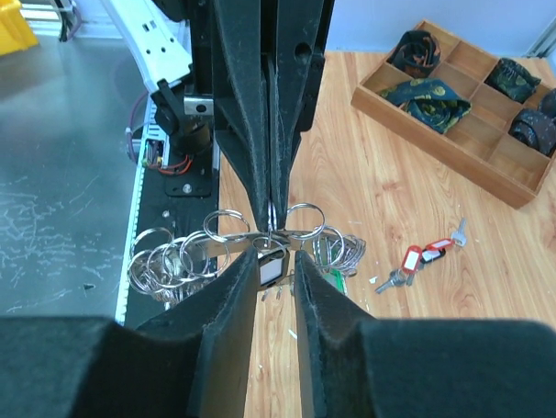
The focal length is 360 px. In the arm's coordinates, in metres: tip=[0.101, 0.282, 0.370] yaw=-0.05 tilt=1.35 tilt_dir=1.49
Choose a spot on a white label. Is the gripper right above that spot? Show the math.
White label: pixel (272, 269)
Going straight down, the gripper lands at: (270, 278)
Error right in the image ~ 0.001 m
Error up in the image ~ 0.004 m
Image right, in the arm's axes = (cos(yaw), sin(yaw)) = (cos(-0.05), sin(-0.05)) = (0.999, -0.050)
Image up, in the arm's axes = (-sin(yaw), cos(yaw)) = (0.050, 0.999)
Move = error right * image right + error up * image up = 0.001 * (0.999, -0.050) + 0.004 * (0.050, 0.999) = (0.001, 0.004) m
Target = tip + move = (0.101, 0.282) + (0.001, 0.004) = (0.102, 0.286) m
Distance to move = sqrt(0.001**2 + 0.004**2) = 0.004 m
Lined up (within 0.02 m)? 0.004 < 0.02, so yes
